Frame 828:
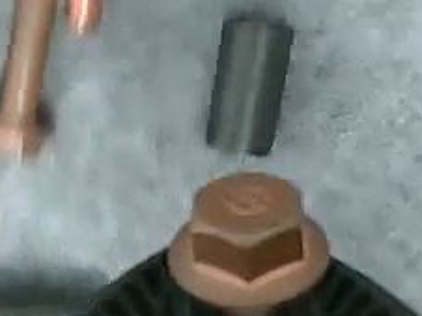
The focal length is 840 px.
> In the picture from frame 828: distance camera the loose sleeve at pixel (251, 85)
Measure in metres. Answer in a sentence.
The range from the camera to the loose sleeve at pixel (251, 85) is 0.209 m.
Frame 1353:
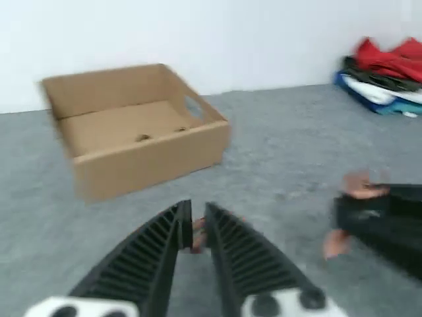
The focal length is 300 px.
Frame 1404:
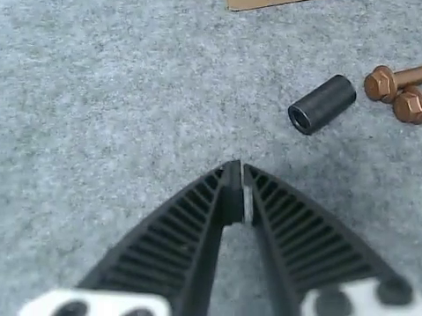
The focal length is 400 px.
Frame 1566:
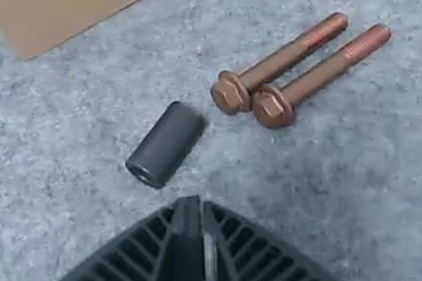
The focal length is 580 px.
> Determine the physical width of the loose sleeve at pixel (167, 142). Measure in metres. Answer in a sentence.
From the image, the width of the loose sleeve at pixel (167, 142) is estimated at 0.017 m.
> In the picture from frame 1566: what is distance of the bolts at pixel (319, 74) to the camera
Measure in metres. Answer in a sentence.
Along the camera's viewing axis, the bolts at pixel (319, 74) are 0.254 m out.
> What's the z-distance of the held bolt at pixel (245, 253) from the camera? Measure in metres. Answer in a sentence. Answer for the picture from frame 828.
Along the camera's viewing axis, the held bolt at pixel (245, 253) is 0.106 m out.
